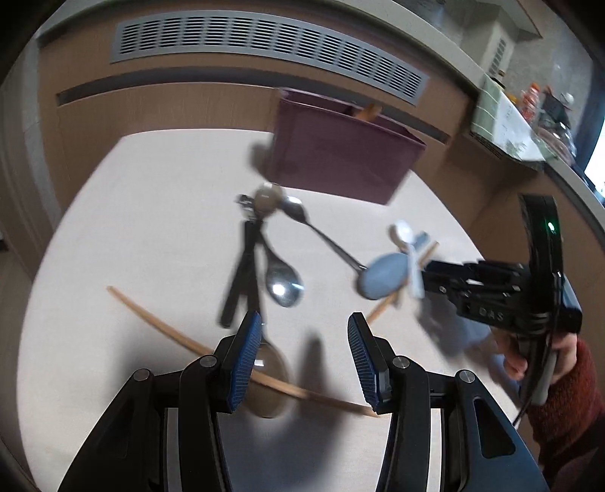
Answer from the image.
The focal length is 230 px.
Between the surface at 283,104 and the surface at 462,181, the more distant from the lens is the surface at 462,181.
From where the picture was taken, the surface at 311,259 is about 0.207 m away.
Taking depth into account, the surface at 397,143 and the surface at 327,432 are 0.284 m apart.
The estimated depth of the surface at 397,143 from the camera is 0.233 m.
